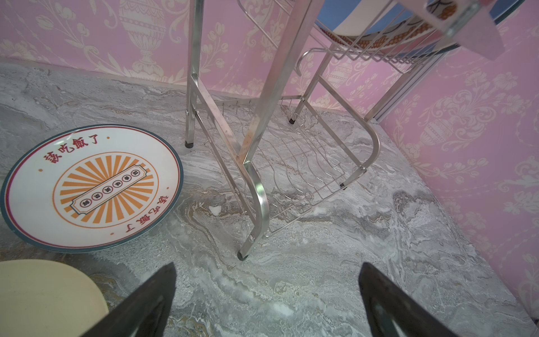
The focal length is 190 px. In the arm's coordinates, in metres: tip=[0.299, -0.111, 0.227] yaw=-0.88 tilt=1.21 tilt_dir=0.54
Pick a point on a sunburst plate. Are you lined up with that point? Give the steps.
Sunburst plate: pixel (87, 187)
Spot straight below the gripper: (206, 313)
Gap right in the image ~ -0.198 m
Gap up in the image ~ 0.133 m
Image right, in the arm's axes = (cos(yaw), sin(yaw)) = (cos(-0.88), sin(-0.88)) = (0.637, -0.771)
Image up, in the arm's axes = (-sin(yaw), cos(yaw)) = (0.771, 0.637)
Move = gap right * image right + gap up * image up = -0.198 * (0.637, -0.771) + 0.133 * (0.771, 0.637) = (-0.024, 0.237) m
Target = tip + move = (0.299, -0.111) + (-0.024, 0.237) = (0.275, 0.126) m
Distance to move = sqrt((-0.024)**2 + 0.237**2) = 0.238 m
Lined up (within 0.02 m)? 0.238 >= 0.02, so no
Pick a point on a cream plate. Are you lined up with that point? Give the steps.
Cream plate: pixel (43, 292)
Spot straight below the gripper: (206, 313)
Gap right in the image ~ -0.177 m
Gap up in the image ~ 0.012 m
Image right, in the arm's axes = (cos(yaw), sin(yaw)) = (cos(-0.88), sin(-0.88)) = (0.637, -0.771)
Image up, in the arm's axes = (-sin(yaw), cos(yaw)) = (0.771, 0.637)
Move = gap right * image right + gap up * image up = -0.177 * (0.637, -0.771) + 0.012 * (0.771, 0.637) = (-0.103, 0.144) m
Target = tip + move = (0.299, -0.111) + (-0.103, 0.144) = (0.196, 0.033) m
Distance to move = sqrt((-0.103)**2 + 0.144**2) = 0.177 m
Lined up (within 0.02 m)? 0.177 >= 0.02, so no
